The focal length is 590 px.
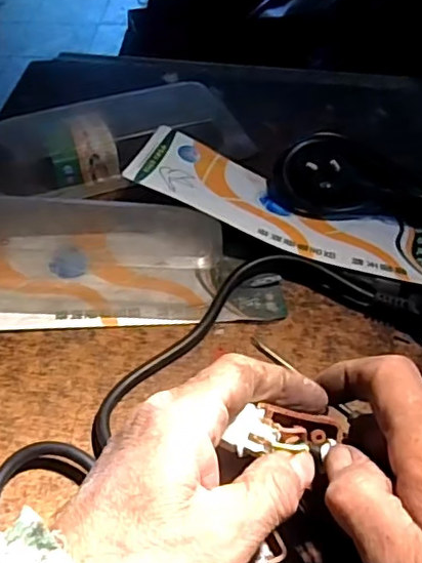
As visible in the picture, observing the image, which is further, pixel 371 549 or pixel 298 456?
pixel 298 456

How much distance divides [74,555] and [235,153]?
369 mm

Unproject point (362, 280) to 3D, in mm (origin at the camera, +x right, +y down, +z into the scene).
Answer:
(96, 0, 392)

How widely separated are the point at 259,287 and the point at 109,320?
10.3cm

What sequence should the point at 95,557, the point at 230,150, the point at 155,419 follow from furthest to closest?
the point at 230,150 > the point at 155,419 > the point at 95,557

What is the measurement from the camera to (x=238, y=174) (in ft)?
1.51

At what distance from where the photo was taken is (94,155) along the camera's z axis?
1.487 ft

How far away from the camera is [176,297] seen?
392 mm

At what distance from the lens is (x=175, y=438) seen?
0.709ft

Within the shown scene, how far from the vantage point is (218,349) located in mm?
366

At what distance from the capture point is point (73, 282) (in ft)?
1.28

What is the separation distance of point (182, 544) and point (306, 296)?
230 millimetres

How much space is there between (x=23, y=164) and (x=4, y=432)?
0.687 ft

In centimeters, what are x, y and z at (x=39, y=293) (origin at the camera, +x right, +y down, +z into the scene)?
(-11.4, 0.8, 38.5)

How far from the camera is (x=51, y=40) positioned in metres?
2.52

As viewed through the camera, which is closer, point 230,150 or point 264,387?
point 264,387

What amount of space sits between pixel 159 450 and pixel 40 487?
0.12m

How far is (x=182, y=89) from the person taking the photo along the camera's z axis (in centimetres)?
49.1

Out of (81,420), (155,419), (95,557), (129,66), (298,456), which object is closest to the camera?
(95,557)

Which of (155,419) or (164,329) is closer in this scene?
(155,419)

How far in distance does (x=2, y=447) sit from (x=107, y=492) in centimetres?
12.6

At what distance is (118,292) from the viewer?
387 mm

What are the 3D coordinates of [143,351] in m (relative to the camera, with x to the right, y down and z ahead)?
(-0.042, 0.043, 0.363)
